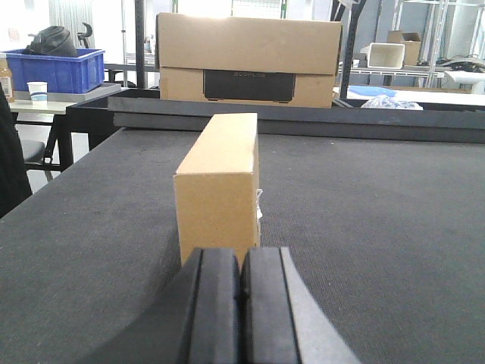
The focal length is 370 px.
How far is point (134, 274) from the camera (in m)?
0.39
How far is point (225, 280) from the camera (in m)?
0.09
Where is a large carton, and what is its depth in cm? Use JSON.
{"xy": [228, 60], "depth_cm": 97.7}
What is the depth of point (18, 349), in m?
0.30
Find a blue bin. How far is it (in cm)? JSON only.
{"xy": [68, 75], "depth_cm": 157.5}
